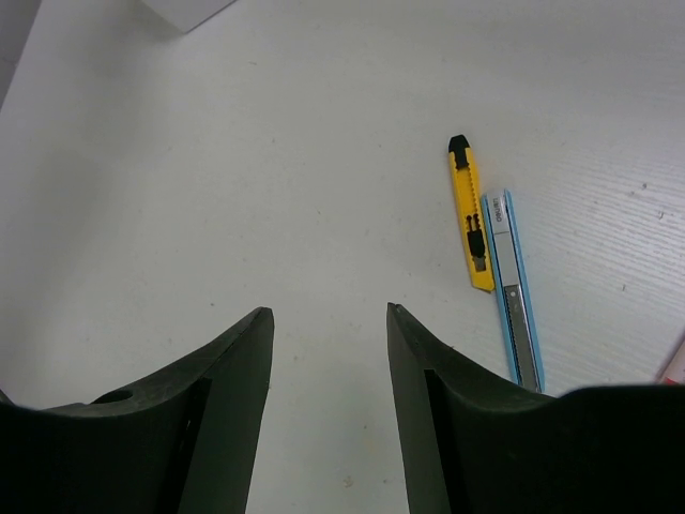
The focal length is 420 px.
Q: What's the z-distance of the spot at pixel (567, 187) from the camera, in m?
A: 0.253 meters
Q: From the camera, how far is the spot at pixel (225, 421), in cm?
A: 9.0 centimeters
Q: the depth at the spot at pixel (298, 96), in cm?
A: 34.8 centimeters
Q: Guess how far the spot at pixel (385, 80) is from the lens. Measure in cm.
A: 31.5 centimeters
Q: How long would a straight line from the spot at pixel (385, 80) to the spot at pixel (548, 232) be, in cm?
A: 16.1 centimeters
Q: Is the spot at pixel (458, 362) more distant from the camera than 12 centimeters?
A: no
